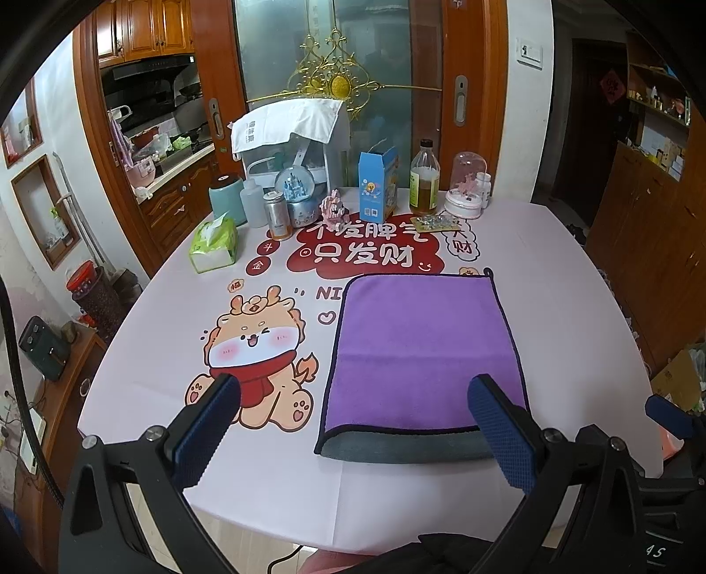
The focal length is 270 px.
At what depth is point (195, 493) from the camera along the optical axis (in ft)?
0.821

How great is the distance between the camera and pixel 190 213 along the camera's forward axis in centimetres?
154.6

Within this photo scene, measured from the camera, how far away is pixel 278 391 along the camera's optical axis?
1.196 feet

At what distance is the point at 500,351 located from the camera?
0.378 m

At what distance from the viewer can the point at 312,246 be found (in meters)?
0.599

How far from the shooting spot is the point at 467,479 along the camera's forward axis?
259 millimetres

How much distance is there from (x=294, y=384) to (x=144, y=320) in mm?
394

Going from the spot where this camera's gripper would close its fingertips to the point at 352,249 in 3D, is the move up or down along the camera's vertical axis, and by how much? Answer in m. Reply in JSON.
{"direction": "up", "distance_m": 0.143}

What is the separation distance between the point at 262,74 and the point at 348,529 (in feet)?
3.496

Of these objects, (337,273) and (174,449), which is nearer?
(174,449)

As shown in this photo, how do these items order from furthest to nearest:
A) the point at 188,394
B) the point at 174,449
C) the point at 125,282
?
the point at 125,282 → the point at 188,394 → the point at 174,449

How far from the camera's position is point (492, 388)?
0.095 meters

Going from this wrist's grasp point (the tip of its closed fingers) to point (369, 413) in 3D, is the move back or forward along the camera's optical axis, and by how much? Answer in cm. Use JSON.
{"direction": "forward", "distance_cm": 20.0}

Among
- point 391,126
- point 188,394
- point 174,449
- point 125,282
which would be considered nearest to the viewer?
point 174,449

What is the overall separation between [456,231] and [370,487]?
1.881 feet

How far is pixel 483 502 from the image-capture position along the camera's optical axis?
233 mm

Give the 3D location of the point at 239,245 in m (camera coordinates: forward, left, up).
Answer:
(0.630, 0.280, 0.135)

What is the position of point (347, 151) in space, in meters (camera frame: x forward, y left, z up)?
(0.752, 0.013, 0.456)

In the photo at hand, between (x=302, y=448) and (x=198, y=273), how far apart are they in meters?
0.464

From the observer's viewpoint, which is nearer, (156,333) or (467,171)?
(156,333)

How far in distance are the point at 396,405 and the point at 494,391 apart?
0.264m

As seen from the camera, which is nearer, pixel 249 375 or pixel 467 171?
pixel 249 375

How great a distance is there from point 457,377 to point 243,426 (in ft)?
1.015

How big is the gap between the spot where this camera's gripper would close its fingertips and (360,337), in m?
0.287

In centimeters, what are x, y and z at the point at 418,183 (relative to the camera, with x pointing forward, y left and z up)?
(60.6, -16.3, 28.1)

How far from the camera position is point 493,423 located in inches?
3.39

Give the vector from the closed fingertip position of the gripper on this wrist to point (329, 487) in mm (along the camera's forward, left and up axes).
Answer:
(139, 25, -191)
